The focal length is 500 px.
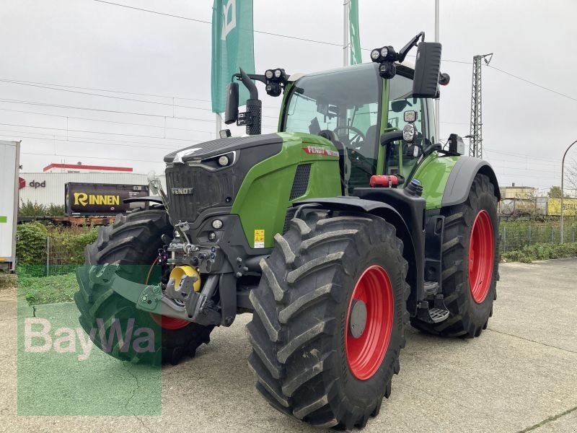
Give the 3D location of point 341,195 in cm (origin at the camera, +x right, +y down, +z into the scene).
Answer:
(47, -19, 441)

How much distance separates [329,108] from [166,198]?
1777 millimetres

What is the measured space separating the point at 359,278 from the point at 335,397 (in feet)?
2.45

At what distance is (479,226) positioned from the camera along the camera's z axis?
5742 millimetres

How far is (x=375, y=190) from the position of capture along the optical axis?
414cm

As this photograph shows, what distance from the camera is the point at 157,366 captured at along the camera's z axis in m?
4.41

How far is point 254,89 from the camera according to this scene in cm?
476

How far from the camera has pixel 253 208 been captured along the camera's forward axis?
3662 mm

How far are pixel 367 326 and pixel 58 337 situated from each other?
3.59 m

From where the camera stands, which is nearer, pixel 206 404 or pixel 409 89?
pixel 206 404

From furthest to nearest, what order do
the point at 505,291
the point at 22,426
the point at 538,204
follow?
the point at 538,204, the point at 505,291, the point at 22,426

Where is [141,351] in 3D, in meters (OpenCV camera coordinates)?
(-1.28, 1.17, 4.29)

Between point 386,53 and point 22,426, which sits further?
point 386,53

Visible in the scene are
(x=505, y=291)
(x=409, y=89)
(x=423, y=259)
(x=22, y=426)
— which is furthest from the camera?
(x=505, y=291)

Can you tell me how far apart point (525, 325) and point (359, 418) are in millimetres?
3820

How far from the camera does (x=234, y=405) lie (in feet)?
11.7

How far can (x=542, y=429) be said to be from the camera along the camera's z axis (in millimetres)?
3221

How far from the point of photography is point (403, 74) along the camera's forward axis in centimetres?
492

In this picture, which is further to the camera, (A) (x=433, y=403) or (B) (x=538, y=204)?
(B) (x=538, y=204)

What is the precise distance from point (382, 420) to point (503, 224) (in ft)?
50.5

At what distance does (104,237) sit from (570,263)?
14.3 metres

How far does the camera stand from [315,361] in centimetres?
283

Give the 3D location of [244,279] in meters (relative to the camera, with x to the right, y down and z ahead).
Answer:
(-0.33, 0.48, 3.74)
